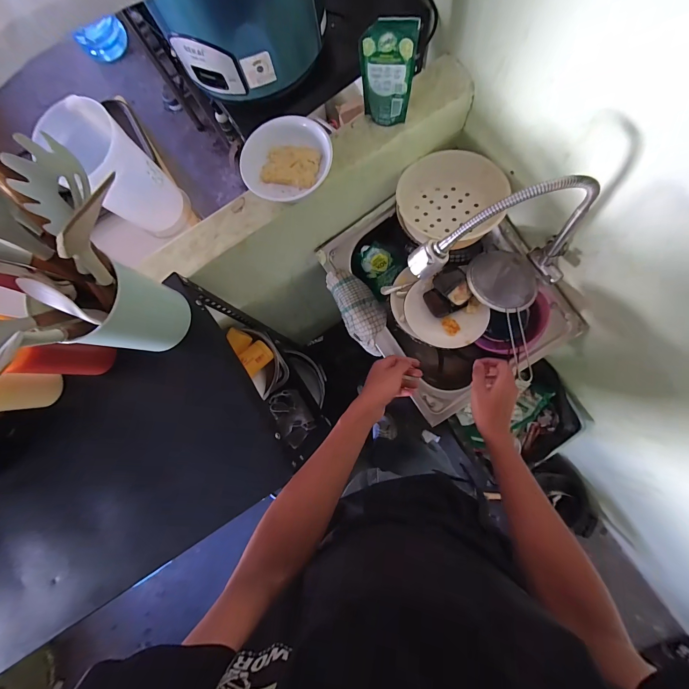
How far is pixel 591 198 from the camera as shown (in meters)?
0.444

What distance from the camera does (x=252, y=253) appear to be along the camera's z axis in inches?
25.34

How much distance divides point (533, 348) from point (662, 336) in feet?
0.681

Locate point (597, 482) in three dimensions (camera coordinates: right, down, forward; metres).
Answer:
(0.914, 0.497, 1.149)

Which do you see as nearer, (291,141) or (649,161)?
(649,161)

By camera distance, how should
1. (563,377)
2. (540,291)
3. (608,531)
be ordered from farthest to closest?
(608,531) → (563,377) → (540,291)

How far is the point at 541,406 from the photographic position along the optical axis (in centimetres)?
95.3

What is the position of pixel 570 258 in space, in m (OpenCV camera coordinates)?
(0.441, -0.167, 0.620)

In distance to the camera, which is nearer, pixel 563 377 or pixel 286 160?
pixel 286 160

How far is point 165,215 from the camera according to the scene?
2.414ft

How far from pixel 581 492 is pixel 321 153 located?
4.750 ft

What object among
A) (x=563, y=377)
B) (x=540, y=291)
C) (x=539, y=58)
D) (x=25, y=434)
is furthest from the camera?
(x=563, y=377)

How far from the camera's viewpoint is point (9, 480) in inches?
20.53

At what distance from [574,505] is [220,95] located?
1608mm

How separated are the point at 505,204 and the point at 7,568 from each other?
931mm

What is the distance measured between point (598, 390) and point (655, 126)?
2.129 feet

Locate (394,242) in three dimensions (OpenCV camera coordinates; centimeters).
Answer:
(12.1, -24.8, 77.3)

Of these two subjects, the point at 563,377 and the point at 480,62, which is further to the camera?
the point at 563,377

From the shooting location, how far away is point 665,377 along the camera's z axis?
620mm

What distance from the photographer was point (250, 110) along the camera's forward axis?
0.574 metres

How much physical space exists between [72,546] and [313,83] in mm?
904

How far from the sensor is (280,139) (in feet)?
1.799

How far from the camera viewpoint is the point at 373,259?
2.511 feet
